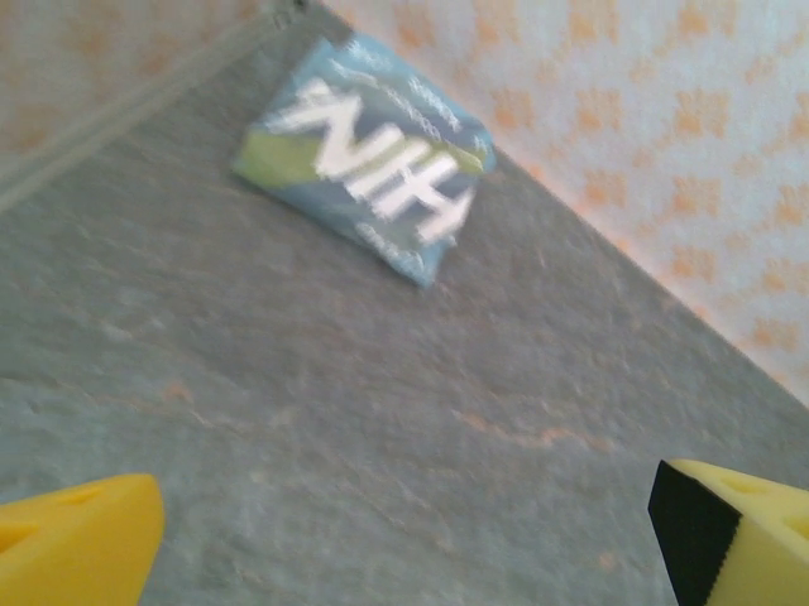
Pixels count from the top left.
**Question:** Does the light tee measure less than 400 mm from side to side?
1) No
2) Yes
**Answer:** 2) Yes

